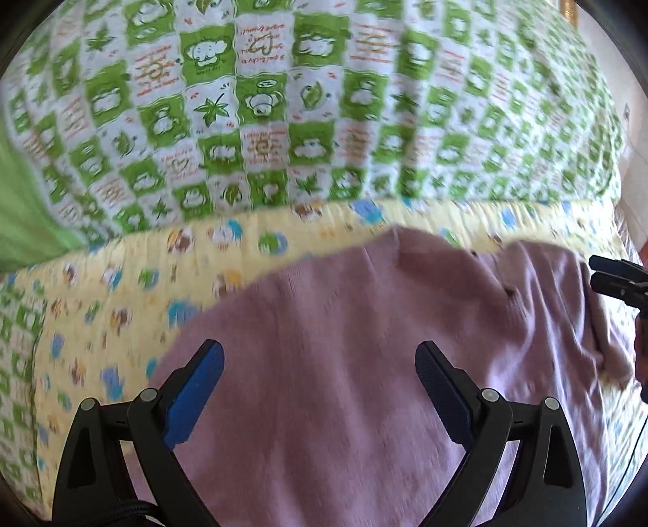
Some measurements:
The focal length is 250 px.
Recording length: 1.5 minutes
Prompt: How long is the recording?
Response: The recording is 1.5 minutes long.

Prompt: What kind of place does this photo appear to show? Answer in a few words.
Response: On top of a bed

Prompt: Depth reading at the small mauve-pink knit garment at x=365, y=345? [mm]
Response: 171 mm

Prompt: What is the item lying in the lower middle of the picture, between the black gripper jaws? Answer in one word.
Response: Sweater

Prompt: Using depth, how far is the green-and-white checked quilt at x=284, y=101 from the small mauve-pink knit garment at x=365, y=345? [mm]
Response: 193 mm

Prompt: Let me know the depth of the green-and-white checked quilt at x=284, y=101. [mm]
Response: 160 mm

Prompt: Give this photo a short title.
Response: Robot grippers over rumpled knitwear

